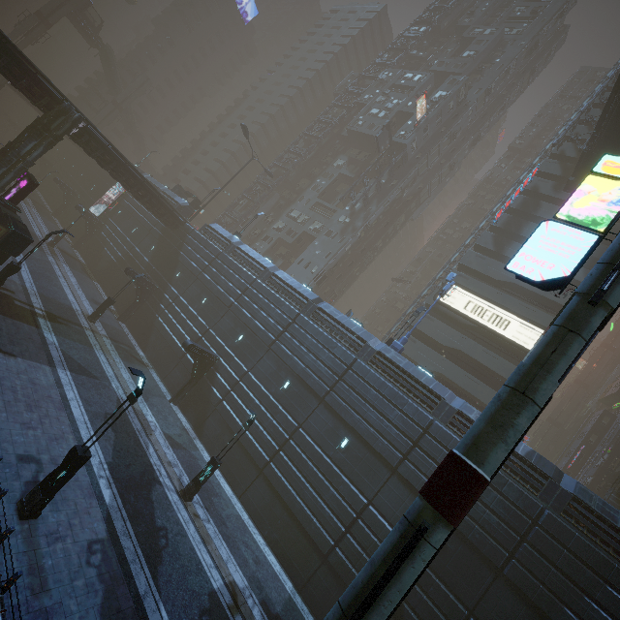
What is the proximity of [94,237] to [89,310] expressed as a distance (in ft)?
61.1

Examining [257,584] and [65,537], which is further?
[257,584]

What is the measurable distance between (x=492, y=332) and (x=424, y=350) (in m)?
6.37

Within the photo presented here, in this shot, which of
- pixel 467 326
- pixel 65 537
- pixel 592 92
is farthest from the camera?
pixel 592 92

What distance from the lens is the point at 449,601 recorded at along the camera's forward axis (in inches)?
571

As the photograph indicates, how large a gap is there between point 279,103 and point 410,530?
7991 centimetres

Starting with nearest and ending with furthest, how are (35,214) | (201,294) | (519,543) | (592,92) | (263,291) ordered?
1. (519,543)
2. (263,291)
3. (201,294)
4. (35,214)
5. (592,92)

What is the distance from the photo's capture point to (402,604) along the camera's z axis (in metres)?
15.0

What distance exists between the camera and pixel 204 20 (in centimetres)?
7556

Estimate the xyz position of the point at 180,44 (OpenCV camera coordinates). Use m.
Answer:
(-31.18, -64.12, 74.75)

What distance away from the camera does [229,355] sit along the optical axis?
82.1 ft

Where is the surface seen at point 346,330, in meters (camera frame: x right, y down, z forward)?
(2.71, 1.56, 23.16)

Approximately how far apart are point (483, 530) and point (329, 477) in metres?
8.13

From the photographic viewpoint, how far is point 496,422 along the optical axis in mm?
6234

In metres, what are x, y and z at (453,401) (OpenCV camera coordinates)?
(8.82, 5.61, 19.00)

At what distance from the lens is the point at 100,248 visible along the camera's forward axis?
39094 millimetres

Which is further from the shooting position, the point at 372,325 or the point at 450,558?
the point at 372,325

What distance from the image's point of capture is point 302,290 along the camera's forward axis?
1037 inches

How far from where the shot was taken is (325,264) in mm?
44281

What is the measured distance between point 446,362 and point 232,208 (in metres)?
42.1

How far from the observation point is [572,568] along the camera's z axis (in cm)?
1364

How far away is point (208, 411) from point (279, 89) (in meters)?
74.8

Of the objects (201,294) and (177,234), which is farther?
(177,234)
